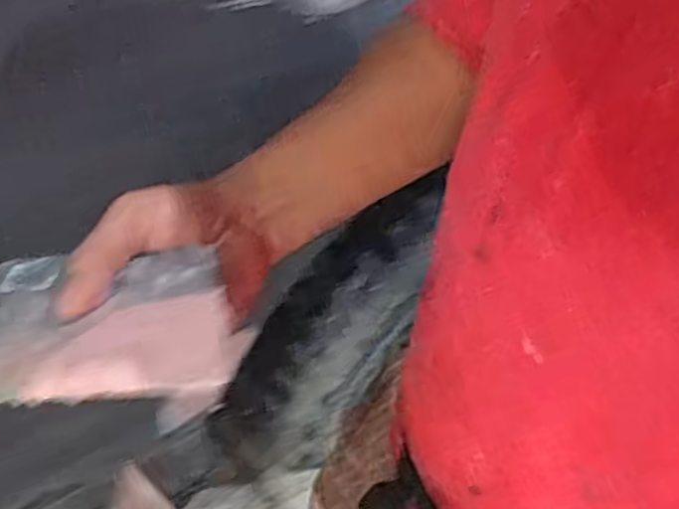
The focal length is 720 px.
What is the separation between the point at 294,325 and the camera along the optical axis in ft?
3.23

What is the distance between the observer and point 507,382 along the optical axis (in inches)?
13.62

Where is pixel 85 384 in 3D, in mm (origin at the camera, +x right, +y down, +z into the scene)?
(-103, 53, 287)

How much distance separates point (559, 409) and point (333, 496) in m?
0.46

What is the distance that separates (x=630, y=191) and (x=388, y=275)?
71.8 cm

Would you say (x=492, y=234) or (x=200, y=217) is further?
(x=200, y=217)

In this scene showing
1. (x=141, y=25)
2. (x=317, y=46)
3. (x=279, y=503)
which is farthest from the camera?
(x=279, y=503)

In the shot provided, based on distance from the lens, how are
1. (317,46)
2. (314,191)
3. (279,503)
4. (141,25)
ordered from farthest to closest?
1. (279,503)
2. (317,46)
3. (141,25)
4. (314,191)

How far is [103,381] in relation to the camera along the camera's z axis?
0.29 meters

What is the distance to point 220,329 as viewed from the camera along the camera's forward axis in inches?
12.33

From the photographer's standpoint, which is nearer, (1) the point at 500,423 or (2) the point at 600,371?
(2) the point at 600,371

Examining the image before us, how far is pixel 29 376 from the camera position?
29.7cm

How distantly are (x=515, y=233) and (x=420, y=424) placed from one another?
16.9 cm

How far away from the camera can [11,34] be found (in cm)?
42.7

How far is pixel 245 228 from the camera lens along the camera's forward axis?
39.8cm

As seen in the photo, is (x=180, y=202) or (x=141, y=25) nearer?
(x=180, y=202)

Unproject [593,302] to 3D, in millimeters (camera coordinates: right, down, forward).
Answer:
(96, 18, 281)

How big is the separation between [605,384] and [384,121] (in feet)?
0.70

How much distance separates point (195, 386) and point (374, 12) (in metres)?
0.40

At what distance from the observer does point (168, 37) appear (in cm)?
48.8

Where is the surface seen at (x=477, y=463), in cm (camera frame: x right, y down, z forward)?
(7.2, 10.9, 38.3)

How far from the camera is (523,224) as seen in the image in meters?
0.31

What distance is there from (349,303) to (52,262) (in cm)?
64.0
